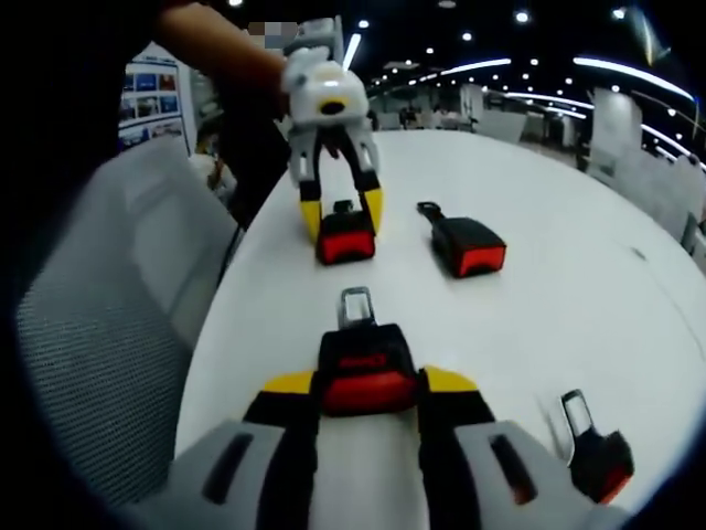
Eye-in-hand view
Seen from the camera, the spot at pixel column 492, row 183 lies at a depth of 39 cm.
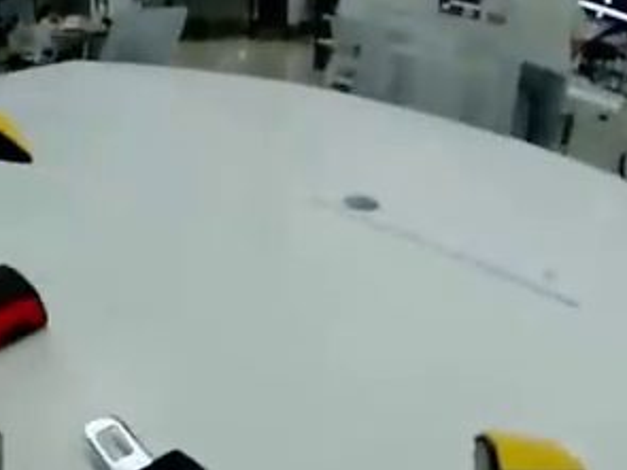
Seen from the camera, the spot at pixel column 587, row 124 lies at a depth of 235 cm.
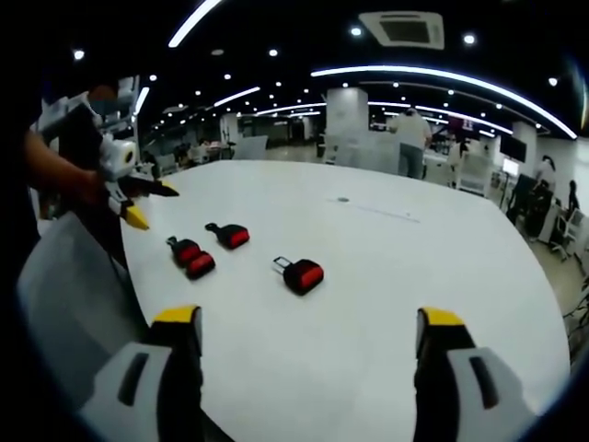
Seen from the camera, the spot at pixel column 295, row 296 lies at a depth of 27 cm.
